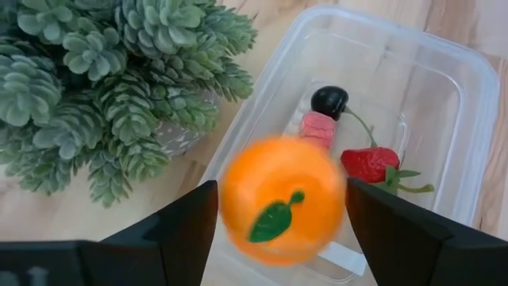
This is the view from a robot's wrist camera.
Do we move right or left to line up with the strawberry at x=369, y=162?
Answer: Right
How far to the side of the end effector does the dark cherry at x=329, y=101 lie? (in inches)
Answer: 1.5 in to the right
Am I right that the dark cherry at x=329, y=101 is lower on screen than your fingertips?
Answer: No
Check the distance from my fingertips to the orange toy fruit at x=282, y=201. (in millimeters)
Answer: 26 mm
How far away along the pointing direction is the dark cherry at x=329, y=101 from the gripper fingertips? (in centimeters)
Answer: 7.9 cm
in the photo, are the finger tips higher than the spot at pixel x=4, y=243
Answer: Yes
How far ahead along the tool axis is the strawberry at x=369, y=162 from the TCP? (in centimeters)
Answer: 4.5 cm
